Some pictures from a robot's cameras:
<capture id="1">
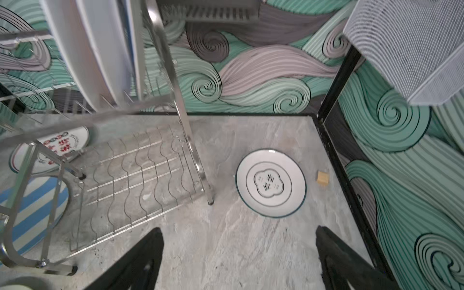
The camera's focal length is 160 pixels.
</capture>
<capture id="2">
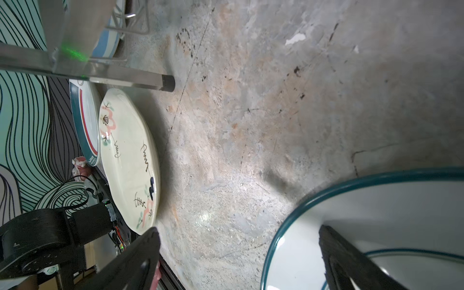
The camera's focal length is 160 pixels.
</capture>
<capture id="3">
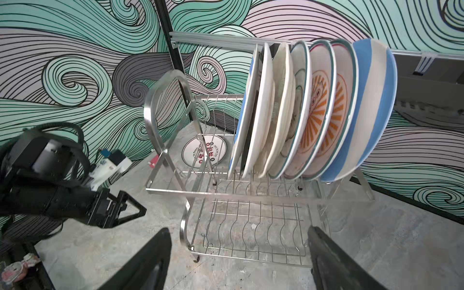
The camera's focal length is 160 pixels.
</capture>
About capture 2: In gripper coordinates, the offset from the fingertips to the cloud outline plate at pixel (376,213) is 67mm right, 24mm up and 7mm back.
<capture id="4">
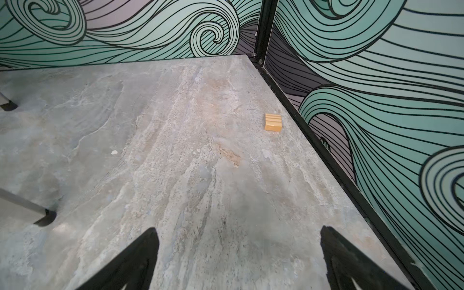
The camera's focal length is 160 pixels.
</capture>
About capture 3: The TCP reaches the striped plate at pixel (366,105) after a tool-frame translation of 147mm right, 40mm up and 120mm forward.
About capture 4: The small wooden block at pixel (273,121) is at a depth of 295mm.
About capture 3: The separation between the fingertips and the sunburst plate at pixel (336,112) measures 165mm.
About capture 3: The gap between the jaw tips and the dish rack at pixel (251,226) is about 447mm.
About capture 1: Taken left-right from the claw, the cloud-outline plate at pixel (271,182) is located 99mm right.
